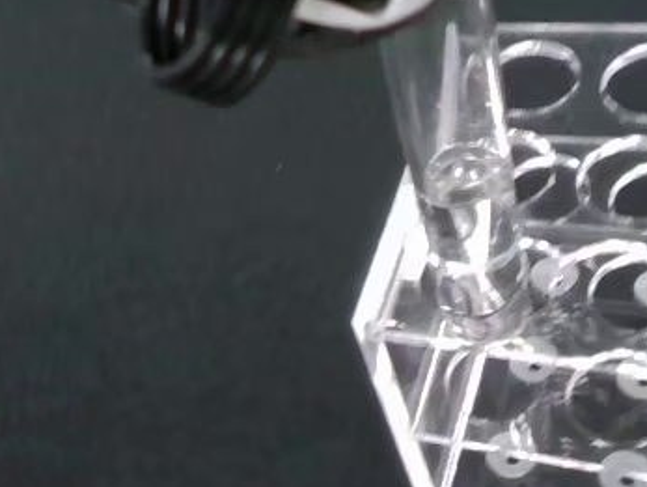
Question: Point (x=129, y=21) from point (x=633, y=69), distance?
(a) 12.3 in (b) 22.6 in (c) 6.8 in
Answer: (c)

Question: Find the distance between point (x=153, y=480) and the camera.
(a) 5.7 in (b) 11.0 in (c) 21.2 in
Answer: (b)

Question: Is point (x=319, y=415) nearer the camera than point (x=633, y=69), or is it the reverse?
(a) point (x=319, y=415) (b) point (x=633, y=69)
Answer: (a)

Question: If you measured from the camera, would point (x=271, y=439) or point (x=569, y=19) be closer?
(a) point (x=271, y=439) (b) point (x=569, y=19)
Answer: (a)

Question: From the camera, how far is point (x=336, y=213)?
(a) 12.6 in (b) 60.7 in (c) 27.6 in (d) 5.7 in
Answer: (a)

